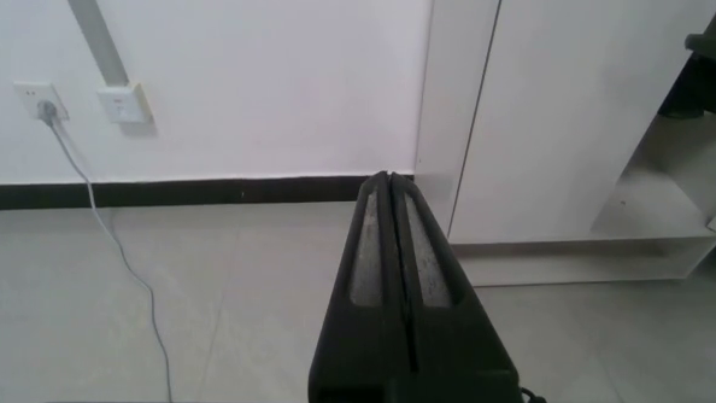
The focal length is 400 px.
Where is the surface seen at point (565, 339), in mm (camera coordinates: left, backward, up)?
(-408, -764, -272)

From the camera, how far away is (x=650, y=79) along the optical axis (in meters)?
0.523

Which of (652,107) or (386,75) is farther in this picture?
(386,75)

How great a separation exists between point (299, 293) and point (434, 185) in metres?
0.351

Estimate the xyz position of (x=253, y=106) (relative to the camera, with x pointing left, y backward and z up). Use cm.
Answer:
(22.0, -81.5, 19.7)

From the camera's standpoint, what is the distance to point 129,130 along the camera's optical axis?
2.699 ft

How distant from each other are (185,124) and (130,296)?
0.371 m

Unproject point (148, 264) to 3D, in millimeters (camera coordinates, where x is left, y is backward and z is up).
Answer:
(455, -838, -138)

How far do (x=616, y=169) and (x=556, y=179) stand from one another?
0.096 meters

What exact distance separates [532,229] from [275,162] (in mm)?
564

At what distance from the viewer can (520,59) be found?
49.0 cm

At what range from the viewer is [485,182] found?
0.623 m

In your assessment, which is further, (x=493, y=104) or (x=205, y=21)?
(x=205, y=21)

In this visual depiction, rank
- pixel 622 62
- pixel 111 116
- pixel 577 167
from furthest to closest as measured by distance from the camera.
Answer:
pixel 111 116 → pixel 577 167 → pixel 622 62

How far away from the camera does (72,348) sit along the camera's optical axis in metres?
0.708

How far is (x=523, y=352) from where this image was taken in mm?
737

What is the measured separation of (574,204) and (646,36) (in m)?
0.284

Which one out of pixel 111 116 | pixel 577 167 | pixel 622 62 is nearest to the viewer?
pixel 622 62

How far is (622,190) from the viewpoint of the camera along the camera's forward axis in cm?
82.1

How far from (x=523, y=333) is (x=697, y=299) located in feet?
1.391

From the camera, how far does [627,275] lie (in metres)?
0.870

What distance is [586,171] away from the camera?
627 mm

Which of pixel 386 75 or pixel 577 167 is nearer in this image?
pixel 577 167
